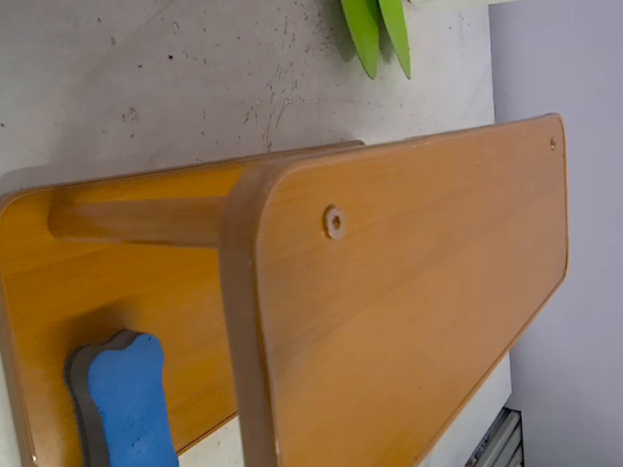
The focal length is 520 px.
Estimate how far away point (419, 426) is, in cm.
16.5
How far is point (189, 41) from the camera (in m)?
0.284
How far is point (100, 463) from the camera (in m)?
0.218
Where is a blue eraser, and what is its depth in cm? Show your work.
Location: (114, 373)
Edge pixels: (80, 431), (168, 418)
Size in pixels = sqrt((168 - 80)^2 + (431 - 418)^2) = 89 px
Real size ≈ 3.7 cm
Distance from the camera = focal length * real size / size in pixels = 520 * 3.7 / 89 = 21.6 cm
